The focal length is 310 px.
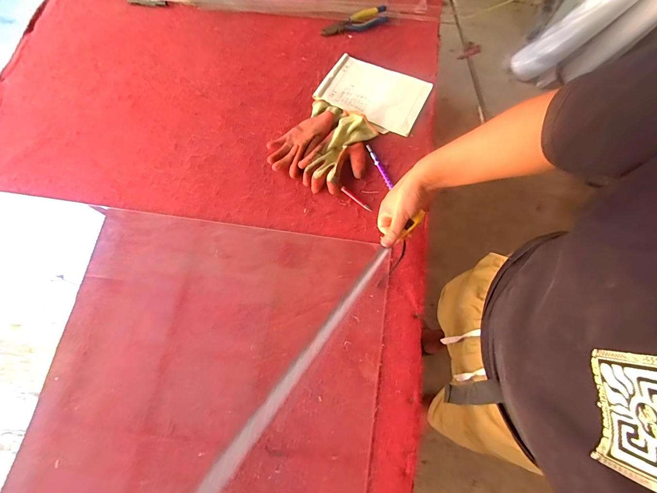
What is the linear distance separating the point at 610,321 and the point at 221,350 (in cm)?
61.1

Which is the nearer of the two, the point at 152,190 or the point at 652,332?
the point at 652,332

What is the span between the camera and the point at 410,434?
1.890 ft

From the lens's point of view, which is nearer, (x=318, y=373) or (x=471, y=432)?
(x=318, y=373)

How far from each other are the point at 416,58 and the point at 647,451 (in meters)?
0.94

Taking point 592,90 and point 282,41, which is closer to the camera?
point 592,90

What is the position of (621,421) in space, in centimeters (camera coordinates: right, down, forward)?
(22.1, 13.2, 23.6)

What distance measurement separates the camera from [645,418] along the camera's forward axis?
21.7 centimetres

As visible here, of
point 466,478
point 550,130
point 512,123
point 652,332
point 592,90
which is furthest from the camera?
point 466,478

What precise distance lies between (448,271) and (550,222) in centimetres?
57.5

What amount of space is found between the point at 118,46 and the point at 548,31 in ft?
6.73

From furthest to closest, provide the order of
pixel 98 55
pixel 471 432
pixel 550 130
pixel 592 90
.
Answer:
pixel 98 55, pixel 471 432, pixel 550 130, pixel 592 90

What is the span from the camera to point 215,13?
3.167 feet

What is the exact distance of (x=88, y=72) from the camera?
34.96 inches

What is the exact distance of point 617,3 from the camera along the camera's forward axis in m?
1.54

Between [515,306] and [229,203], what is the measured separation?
0.62 m

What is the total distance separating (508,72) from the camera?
206.1 centimetres

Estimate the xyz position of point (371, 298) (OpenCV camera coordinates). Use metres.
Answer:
(0.091, 0.108, 0.656)

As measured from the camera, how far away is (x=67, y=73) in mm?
902

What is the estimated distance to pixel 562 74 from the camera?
1958 mm

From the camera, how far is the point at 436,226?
64.67 inches

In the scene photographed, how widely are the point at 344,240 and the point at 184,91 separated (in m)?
0.62

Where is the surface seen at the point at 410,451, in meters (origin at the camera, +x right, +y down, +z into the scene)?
(0.149, 0.372, 0.568)
